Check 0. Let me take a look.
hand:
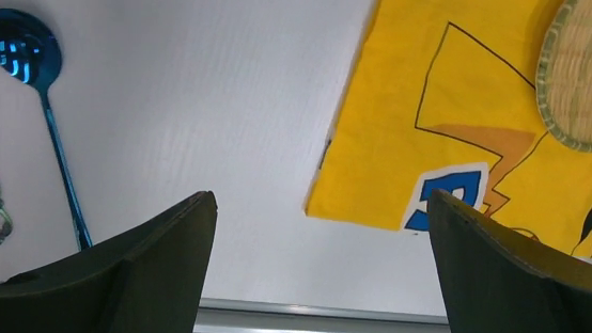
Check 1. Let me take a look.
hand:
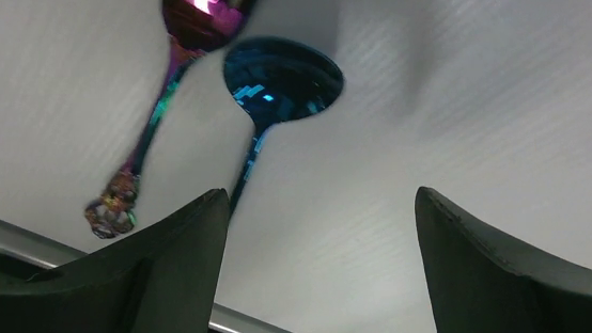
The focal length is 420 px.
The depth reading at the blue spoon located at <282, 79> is 14 cm.
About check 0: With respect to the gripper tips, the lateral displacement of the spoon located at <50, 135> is 19 cm left.
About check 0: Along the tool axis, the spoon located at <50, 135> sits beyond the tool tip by 11 cm.
